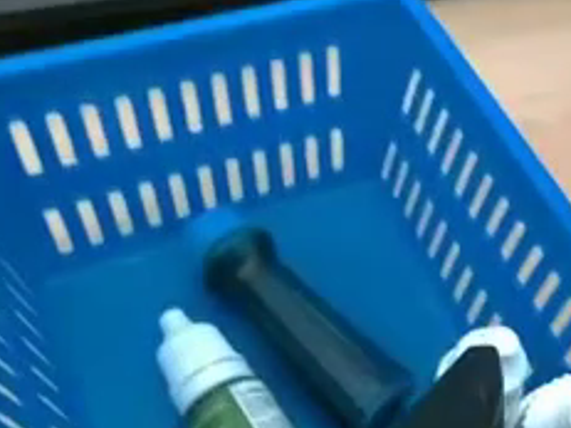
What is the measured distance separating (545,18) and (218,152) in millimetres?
140

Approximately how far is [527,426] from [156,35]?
12.9 centimetres

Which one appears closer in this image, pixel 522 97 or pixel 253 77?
pixel 253 77

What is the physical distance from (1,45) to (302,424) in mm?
146

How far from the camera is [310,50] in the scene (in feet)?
0.648

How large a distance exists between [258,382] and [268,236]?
3.8cm

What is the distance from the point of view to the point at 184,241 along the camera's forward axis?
21.7 centimetres

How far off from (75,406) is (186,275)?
0.040m

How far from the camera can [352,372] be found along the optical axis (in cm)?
17.7

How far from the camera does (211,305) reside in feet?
0.674

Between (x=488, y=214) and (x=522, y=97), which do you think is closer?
(x=488, y=214)

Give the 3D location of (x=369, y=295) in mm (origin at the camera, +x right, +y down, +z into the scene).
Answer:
(22, 21, 206)

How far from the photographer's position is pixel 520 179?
0.164 metres

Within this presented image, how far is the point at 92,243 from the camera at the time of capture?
0.694ft

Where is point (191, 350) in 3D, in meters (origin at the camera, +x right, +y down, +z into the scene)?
(-0.019, 0.030, 0.183)

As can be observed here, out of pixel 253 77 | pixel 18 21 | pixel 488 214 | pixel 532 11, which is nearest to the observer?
pixel 488 214

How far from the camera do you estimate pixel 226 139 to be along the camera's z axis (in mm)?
206

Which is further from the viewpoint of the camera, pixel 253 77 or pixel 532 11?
pixel 532 11

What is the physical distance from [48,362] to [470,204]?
10.0cm

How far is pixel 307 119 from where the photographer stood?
0.210 m

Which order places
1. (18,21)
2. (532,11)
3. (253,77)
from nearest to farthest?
(253,77)
(18,21)
(532,11)

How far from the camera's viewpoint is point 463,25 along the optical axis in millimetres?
276

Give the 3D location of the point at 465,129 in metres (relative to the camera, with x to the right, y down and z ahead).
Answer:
(0.041, -0.019, 0.180)
